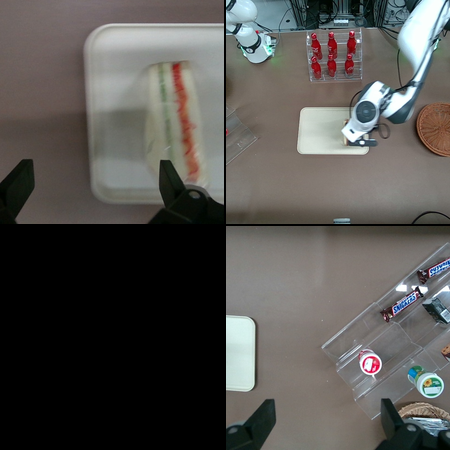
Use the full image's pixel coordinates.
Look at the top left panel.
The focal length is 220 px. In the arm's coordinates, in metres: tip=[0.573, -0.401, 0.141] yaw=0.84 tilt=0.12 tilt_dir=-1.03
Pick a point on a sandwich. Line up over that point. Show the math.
Sandwich: pixel (176, 119)
Where the gripper would land: (108, 104)
Gap right in the picture ~ 0.075 m
Gap up in the picture ~ 0.007 m, after correcting for the viewing angle (in raw pixels, the point is below the landing spot)
Picture right, in the arm's axes = (cos(yaw), sin(yaw)) = (cos(0.84), sin(0.84)) = (0.667, 0.745)
Picture up, in the arm's axes = (-sin(yaw), cos(yaw)) = (-0.745, 0.667)
Move = gap right * picture right + gap up * picture up = 0.075 * (0.667, 0.745) + 0.007 * (-0.745, 0.667) = (0.045, 0.061) m
Goal = tip + move = (0.573, -0.401) + (0.045, 0.061) = (0.618, -0.340) m
Distance to move = sqrt(0.045**2 + 0.061**2) = 0.076 m
Already lined up (within 0.02 m)? 0.076 >= 0.02, so no
